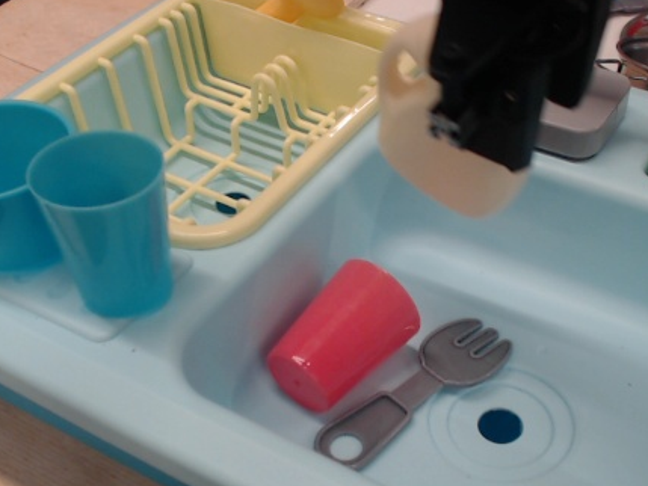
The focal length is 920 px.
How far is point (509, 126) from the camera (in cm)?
27.4
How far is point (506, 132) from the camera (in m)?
0.29
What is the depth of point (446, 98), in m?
0.25
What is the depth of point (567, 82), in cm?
31.2
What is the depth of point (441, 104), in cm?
25.7
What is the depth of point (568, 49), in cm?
30.1
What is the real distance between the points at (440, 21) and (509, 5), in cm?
2.0
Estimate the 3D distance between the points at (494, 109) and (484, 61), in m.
0.03
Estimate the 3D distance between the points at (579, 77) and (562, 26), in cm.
2.0
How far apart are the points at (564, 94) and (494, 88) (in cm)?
6.2
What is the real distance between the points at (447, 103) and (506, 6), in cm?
3.1
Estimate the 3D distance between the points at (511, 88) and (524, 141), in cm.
2.4
